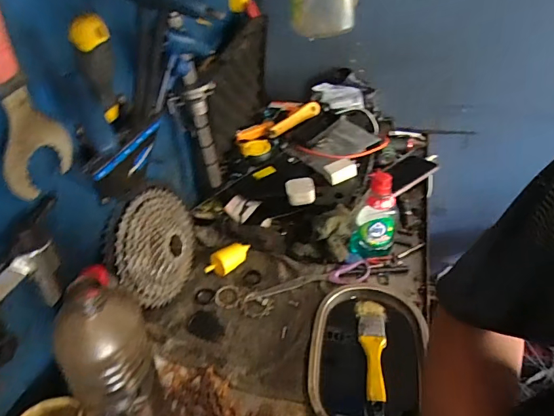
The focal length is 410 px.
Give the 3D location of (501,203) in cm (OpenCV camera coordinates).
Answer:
(60.8, -1.5, 110.9)

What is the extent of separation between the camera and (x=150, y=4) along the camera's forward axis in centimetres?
35.6

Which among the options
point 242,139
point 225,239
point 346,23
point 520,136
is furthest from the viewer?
point 520,136

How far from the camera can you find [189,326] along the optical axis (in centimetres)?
62.7

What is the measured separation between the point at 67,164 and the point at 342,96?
0.683 metres

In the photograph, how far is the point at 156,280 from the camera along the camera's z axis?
1.949 feet

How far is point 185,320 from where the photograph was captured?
0.638 metres

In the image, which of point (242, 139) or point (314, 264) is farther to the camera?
point (242, 139)

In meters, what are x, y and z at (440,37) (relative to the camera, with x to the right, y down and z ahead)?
(0.364, -0.377, 0.876)

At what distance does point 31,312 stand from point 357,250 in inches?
19.41

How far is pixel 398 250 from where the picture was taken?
725 millimetres

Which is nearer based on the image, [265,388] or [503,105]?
[265,388]

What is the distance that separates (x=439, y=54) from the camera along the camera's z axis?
35.52 inches

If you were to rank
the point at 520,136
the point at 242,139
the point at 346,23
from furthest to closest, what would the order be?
the point at 520,136 > the point at 242,139 > the point at 346,23

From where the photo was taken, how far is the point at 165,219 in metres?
0.608

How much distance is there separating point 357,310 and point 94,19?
19.70 inches

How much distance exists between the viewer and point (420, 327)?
0.600 meters

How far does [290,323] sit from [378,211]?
0.710 ft

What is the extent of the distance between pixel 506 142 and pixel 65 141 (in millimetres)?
983

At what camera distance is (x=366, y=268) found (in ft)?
2.270

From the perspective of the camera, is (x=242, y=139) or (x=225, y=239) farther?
(x=242, y=139)

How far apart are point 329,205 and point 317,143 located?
0.192 metres

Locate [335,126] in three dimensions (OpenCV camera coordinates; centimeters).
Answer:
(12.7, -17.7, 88.1)
